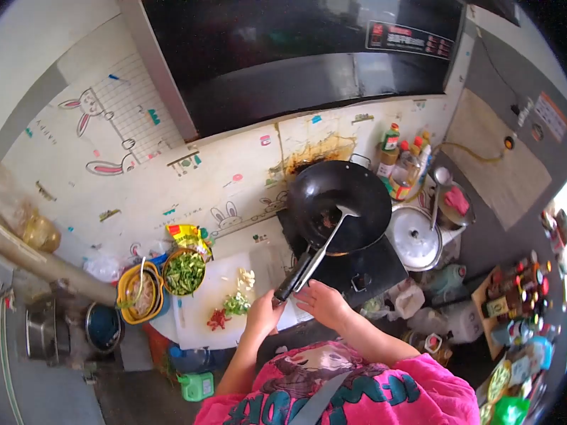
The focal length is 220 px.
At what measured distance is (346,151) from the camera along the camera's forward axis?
29.82 inches

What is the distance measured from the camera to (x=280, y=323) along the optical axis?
662 millimetres

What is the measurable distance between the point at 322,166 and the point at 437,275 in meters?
1.029

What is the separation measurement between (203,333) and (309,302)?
44.6 centimetres

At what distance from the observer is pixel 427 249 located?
74.0 centimetres

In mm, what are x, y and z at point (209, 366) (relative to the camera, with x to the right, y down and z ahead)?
(-370, 798, 883)

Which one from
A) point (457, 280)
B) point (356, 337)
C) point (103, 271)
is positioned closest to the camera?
point (356, 337)

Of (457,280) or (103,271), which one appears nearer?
(103,271)

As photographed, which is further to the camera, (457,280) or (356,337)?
(457,280)

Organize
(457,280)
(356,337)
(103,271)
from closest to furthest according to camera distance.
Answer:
1. (356,337)
2. (103,271)
3. (457,280)

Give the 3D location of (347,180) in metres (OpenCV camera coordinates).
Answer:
(0.208, -0.106, 0.688)

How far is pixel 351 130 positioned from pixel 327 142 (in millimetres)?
99

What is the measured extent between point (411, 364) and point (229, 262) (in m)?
0.700

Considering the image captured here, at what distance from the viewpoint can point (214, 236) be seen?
2.797 ft

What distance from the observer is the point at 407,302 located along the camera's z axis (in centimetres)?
112.3

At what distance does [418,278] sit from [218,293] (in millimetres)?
1171

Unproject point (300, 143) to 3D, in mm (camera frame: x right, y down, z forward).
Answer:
(55, -214, 650)

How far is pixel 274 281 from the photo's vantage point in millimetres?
745

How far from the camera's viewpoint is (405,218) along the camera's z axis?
0.806 meters

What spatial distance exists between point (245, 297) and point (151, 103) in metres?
0.655

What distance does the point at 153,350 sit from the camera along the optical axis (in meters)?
1.031

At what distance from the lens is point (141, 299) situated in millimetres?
662

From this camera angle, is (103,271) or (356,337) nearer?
(356,337)
